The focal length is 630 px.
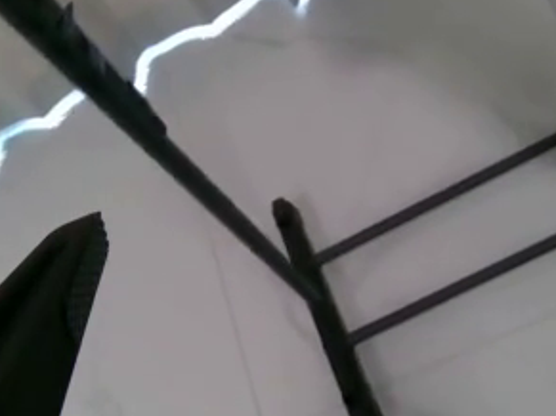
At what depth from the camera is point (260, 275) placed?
1.027 meters

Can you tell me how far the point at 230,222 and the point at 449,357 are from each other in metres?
0.375

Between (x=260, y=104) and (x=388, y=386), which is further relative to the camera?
(x=260, y=104)

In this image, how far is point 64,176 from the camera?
1.335 meters

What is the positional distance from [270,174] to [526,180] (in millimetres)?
429

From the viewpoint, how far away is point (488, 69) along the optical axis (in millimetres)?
1048

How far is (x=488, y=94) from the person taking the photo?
3.362 feet

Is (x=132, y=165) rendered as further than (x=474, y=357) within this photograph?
Yes

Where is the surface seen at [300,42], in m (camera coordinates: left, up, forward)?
(-0.045, 0.322, 1.251)

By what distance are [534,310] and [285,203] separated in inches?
16.56

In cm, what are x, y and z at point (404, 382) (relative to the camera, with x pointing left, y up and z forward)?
(-17.4, -24.3, 85.0)

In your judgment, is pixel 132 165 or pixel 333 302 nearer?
pixel 333 302

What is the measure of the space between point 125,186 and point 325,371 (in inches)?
22.95

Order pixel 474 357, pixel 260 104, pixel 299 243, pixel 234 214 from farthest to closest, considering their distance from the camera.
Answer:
pixel 260 104, pixel 299 243, pixel 474 357, pixel 234 214

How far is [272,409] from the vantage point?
90.5cm

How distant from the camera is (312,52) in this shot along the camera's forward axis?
1227 millimetres

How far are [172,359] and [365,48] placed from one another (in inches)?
25.94

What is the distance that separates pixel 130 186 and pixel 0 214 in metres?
0.329

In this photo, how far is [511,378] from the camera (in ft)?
2.622

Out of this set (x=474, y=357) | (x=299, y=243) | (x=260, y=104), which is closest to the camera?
(x=474, y=357)

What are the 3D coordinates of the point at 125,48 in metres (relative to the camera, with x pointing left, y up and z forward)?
(0.323, 0.335, 1.354)

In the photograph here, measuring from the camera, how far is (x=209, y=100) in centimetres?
127.2

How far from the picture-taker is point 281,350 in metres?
0.946
